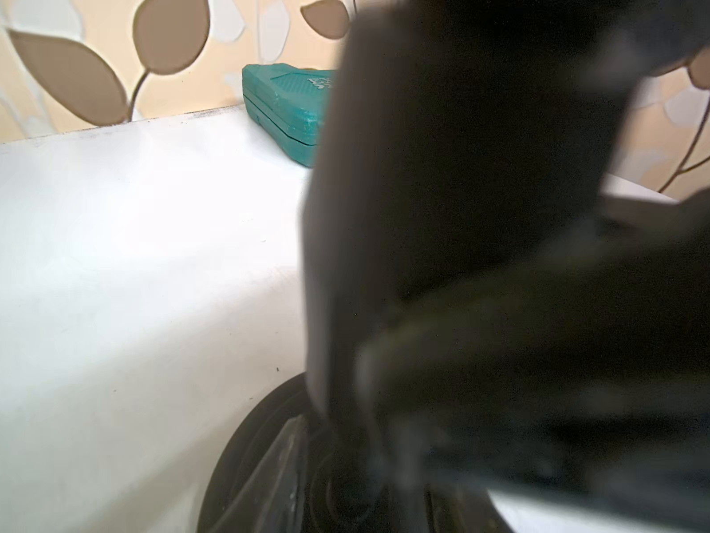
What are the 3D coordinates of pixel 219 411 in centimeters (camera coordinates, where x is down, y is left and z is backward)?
(6.8, 6.8, -15.2)

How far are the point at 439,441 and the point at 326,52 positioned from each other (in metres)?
0.637

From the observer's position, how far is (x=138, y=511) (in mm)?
123

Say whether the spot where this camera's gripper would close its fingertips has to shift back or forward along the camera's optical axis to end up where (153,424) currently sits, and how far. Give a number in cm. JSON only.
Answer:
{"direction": "forward", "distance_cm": 5.0}

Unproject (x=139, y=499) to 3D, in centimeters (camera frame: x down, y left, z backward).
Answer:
(9.0, 8.9, -12.6)

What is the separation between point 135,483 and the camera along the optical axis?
12.9 cm

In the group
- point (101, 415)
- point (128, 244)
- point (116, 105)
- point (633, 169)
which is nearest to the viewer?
point (101, 415)

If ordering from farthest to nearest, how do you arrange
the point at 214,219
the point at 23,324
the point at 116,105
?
the point at 116,105 > the point at 214,219 > the point at 23,324

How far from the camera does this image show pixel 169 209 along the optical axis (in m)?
0.260

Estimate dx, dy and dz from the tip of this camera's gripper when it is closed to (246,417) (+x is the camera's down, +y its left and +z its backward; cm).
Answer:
(2.0, 5.7, -5.5)

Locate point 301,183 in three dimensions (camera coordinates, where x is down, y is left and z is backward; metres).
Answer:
(-0.080, 0.055, -0.310)

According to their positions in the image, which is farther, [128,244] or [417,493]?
[128,244]

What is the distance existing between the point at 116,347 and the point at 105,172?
20.0cm

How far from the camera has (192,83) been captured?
420 millimetres

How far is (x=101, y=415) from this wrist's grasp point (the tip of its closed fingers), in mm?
135

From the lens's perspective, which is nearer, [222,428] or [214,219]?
[222,428]

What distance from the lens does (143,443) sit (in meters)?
0.140

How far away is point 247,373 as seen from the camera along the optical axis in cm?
16.6

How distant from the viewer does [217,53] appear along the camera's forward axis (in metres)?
0.425

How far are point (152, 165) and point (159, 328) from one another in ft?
0.655

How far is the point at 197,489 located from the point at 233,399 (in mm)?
37

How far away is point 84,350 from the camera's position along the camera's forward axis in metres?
0.167

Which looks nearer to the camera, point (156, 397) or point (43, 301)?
point (156, 397)

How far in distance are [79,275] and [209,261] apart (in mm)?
79

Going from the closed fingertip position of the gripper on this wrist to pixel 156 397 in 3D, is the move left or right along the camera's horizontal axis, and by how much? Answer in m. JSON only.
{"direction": "left", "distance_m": 0.104}

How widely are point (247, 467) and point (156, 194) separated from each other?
0.786ft

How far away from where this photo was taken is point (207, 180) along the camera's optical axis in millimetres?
296
